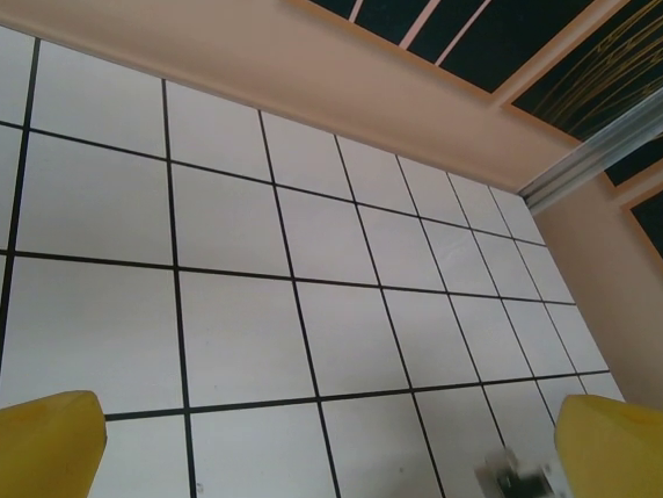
I want the one farther from the camera, the point at (592, 265) or the point at (36, 416). Format: JSON
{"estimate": "point at (592, 265)"}
how far the small blurred silver-grey key at (519, 486) from the point at (133, 161)
In millimetres, please. Format: JSON
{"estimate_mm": 339}
Which one is farther, camera-wise: the point at (567, 356) or the small blurred silver-grey key at (519, 486)? Format: JSON
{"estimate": "point at (567, 356)"}
Determine whether the point at (73, 231) or the point at (133, 161) is closer to the camera. Format: JSON
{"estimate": "point at (73, 231)"}
please estimate depth for the point at (388, 441)
In millimetres, please. Format: JSON
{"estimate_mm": 356}
Estimate the distance between the camera and the point at (373, 421). In millimetres, please. Format: JSON
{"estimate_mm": 358}
